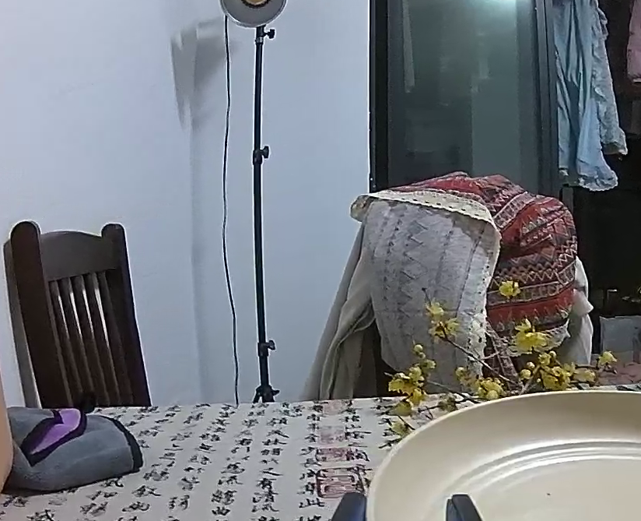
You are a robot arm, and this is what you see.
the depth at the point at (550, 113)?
2.14 m
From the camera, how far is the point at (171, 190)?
1.74 m
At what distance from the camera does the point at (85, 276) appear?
1.01 m
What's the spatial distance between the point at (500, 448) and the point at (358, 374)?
1.08 m
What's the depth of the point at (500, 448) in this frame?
0.21 m
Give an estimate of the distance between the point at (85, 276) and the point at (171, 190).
0.77 m
